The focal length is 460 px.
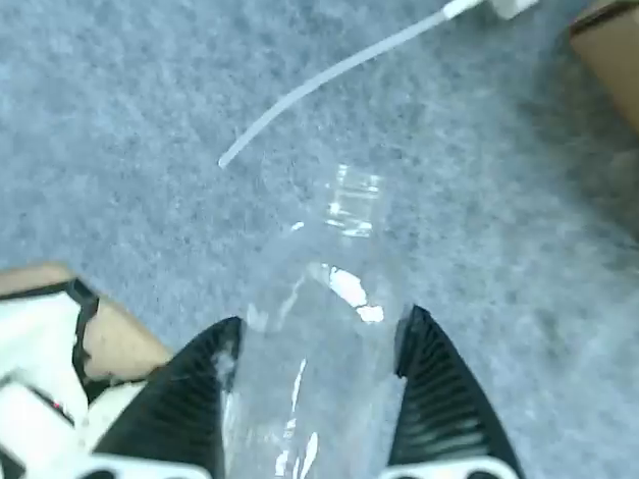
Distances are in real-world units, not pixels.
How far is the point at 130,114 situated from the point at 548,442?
0.21 m

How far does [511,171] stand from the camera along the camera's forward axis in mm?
164

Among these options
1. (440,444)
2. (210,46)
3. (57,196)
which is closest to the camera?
(440,444)

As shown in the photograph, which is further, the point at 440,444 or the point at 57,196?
the point at 57,196

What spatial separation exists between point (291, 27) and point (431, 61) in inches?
1.92

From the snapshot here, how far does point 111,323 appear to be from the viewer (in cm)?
19.7

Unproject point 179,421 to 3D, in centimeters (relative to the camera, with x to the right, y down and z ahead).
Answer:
(-2.6, 3.4, 8.6)

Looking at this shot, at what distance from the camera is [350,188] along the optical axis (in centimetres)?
17.1

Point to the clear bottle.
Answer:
(322, 319)

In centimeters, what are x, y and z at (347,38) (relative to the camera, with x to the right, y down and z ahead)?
(0.9, -6.8, 15.6)

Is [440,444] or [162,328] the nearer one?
[440,444]

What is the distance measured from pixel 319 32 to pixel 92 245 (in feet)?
0.39

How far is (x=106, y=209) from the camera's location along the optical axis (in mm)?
182

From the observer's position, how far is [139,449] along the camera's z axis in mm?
78

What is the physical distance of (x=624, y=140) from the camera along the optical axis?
15.7cm

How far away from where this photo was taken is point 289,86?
0.533 feet

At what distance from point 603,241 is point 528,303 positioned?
3.5 centimetres

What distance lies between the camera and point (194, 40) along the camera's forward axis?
161mm
